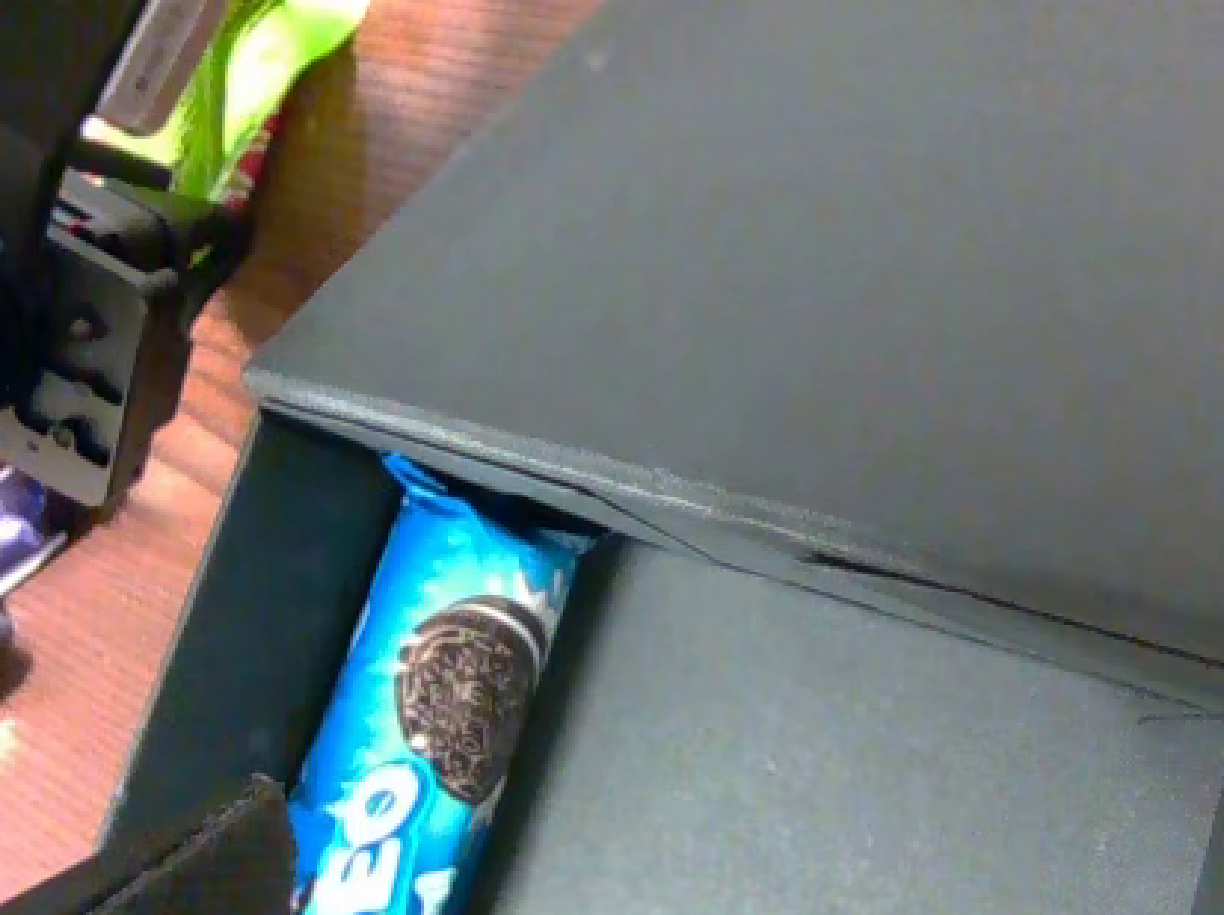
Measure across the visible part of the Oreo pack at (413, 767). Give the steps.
True size: about 4.1 cm
Opposite edges: (317, 740), (499, 791)
Apparent size = sqrt((499 - 317)^2 + (791 - 740)^2) = 189 px
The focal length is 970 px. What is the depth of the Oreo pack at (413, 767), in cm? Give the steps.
Distance = focal length * true size / apparent size = 970 * 4.1 / 189 = 21.0 cm
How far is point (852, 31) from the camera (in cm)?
24.0
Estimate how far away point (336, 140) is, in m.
0.310
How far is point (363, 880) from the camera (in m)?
0.202
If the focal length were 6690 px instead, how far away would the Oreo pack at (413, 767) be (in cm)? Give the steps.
Distance = focal length * true size / apparent size = 6690 * 4.1 / 189 = 145.1 cm
